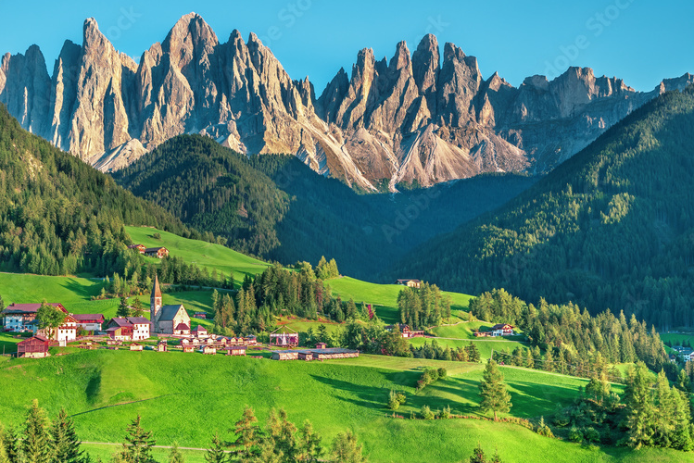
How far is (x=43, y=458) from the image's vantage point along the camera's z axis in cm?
6793

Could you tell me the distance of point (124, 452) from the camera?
66.2 metres

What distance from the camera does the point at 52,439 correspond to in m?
68.8

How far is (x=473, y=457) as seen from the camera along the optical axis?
70.0m

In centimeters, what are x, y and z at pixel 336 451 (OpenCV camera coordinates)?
(-88, 1867, 6973)

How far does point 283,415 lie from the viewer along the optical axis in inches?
3045

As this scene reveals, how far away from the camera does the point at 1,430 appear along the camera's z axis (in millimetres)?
67943

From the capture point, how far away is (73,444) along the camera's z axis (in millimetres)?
70081

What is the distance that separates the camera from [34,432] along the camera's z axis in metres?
69.1

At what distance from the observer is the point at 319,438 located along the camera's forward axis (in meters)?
71.9

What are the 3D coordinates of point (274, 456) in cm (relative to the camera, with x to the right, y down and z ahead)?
(-588, 1835, 6674)

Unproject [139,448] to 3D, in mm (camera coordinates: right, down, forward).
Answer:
(-17344, 18168, 68388)

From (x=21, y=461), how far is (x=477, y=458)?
3727 centimetres
